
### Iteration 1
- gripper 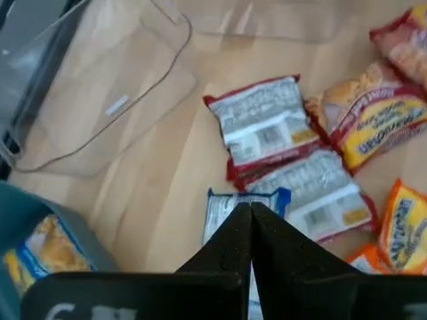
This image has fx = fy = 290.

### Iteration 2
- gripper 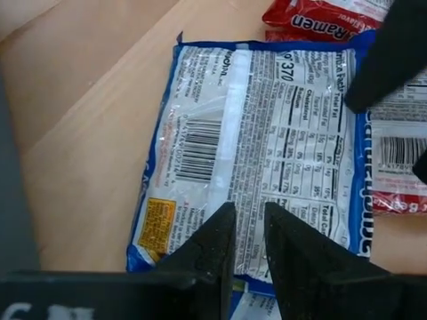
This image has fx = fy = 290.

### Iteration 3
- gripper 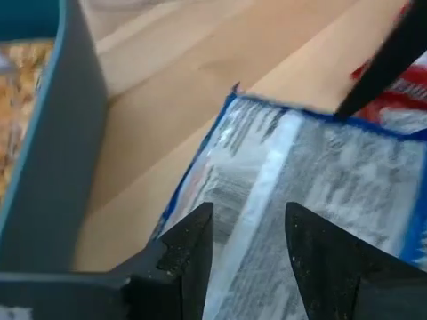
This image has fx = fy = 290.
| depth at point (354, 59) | 197 mm. |
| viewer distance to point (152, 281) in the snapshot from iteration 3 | 43 mm. |
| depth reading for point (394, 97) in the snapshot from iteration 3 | 157 mm. |
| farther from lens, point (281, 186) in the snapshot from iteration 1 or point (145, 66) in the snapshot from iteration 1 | Point (145, 66) in the snapshot from iteration 1. |
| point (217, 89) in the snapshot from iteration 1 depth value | 426 mm. |
